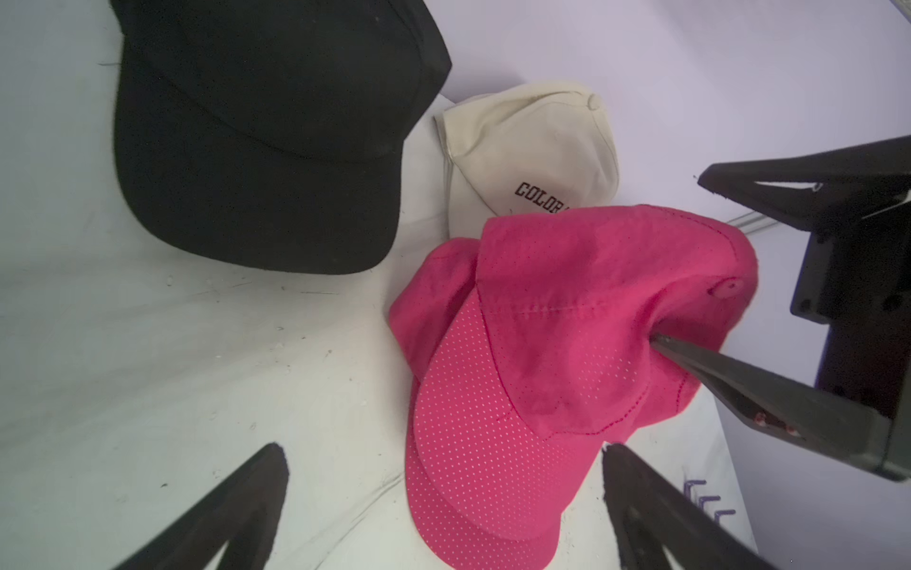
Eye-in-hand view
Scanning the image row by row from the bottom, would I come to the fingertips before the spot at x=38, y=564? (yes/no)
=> no
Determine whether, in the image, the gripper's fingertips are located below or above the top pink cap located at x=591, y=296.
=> below
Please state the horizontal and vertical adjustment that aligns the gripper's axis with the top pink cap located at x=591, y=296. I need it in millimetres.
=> 79 mm right; 2 mm up
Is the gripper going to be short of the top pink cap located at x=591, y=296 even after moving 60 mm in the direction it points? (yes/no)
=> yes
